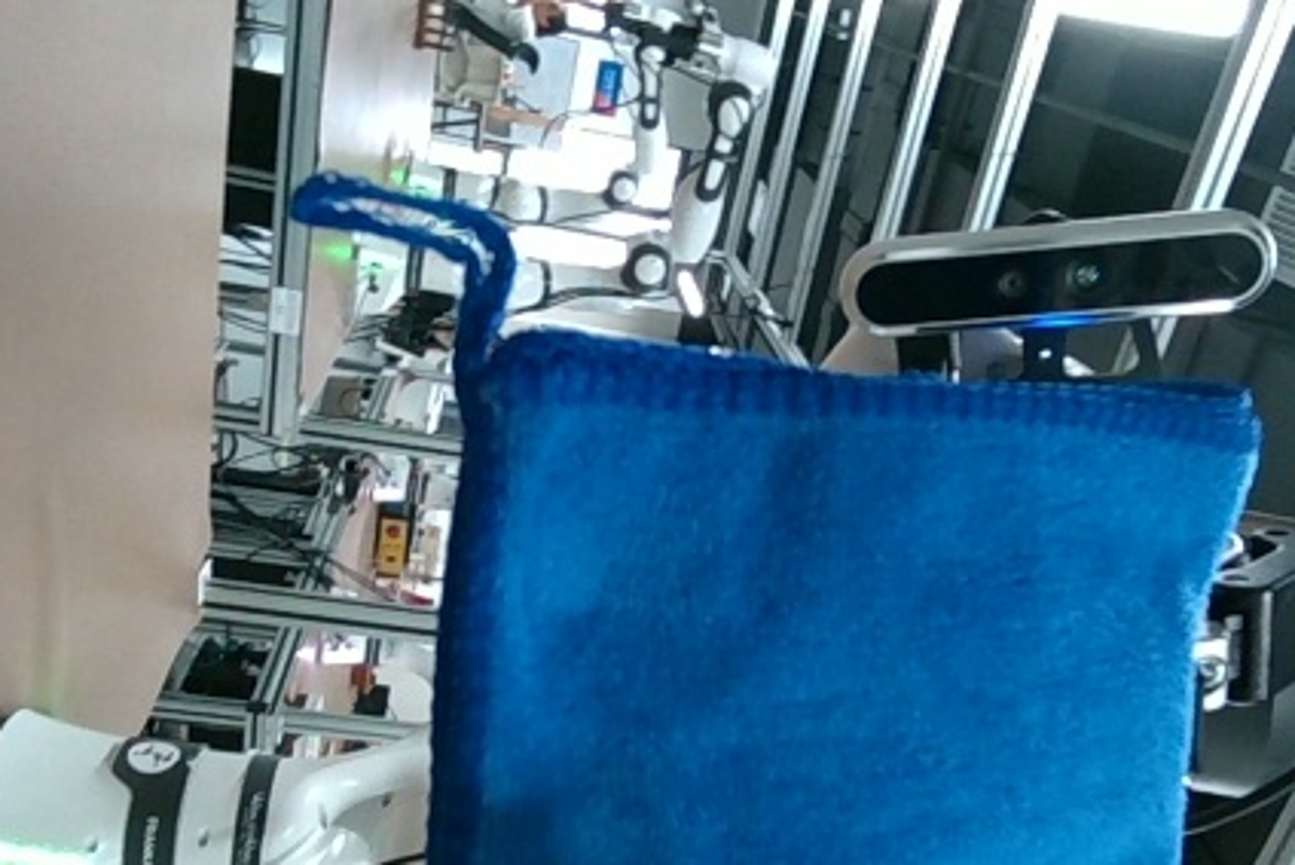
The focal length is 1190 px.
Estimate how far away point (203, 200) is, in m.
1.284
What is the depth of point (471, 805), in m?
0.156
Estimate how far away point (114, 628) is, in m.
1.161
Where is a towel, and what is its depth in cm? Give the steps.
Position in the image: (801, 643)
Endpoints: (438, 686), (1199, 617)
Apparent size = √((1199 − 438)² + (686 − 617)²) = 764 px
Real size ≈ 11.0 cm
Distance from the camera = focal length × real size / apparent size = 1190 × 11.0 / 764 = 17.1 cm
